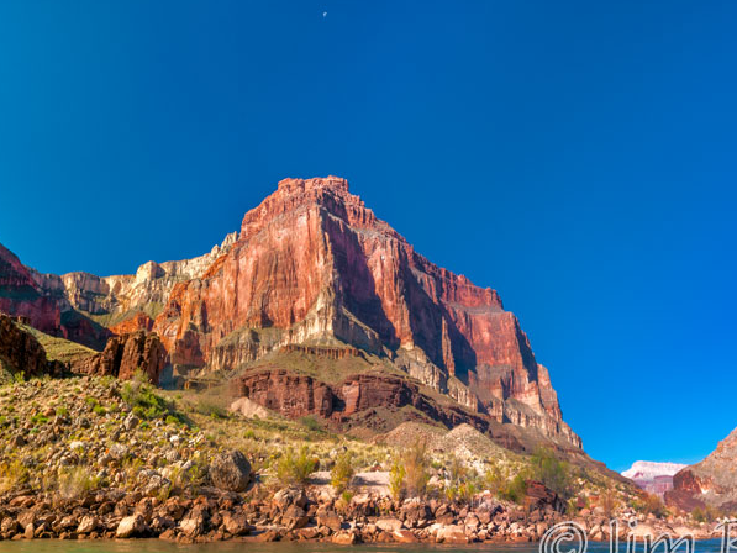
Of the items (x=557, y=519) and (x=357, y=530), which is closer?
(x=357, y=530)

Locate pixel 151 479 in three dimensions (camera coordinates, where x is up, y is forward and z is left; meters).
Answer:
(-11.29, 35.72, 12.08)

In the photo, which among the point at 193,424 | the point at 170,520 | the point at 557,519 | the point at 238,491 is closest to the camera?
the point at 170,520

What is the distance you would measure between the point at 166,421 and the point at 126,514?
1332cm

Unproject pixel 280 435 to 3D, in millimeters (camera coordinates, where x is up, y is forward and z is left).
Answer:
(-18045, 74431, 10042)

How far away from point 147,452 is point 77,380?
15.3m

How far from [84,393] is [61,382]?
5775 mm

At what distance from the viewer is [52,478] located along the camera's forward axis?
1381 inches

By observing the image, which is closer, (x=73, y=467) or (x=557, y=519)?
(x=73, y=467)

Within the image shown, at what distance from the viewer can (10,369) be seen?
6947 centimetres

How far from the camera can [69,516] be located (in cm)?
3044

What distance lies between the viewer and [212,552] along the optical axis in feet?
86.1

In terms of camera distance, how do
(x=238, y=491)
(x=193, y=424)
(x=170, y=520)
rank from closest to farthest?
1. (x=170, y=520)
2. (x=238, y=491)
3. (x=193, y=424)

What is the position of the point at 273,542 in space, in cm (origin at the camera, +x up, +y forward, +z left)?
(-1289, 3166, 464)

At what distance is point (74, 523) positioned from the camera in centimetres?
2982

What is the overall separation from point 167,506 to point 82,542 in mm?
5632

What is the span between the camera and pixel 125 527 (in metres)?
29.9

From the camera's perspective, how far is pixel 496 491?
66.7 metres

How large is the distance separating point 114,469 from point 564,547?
27.4 m

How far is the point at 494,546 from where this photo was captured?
125 ft

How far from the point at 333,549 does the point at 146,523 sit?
918 centimetres

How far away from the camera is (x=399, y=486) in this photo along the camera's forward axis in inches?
2020

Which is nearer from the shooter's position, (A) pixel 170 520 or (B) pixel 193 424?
(A) pixel 170 520
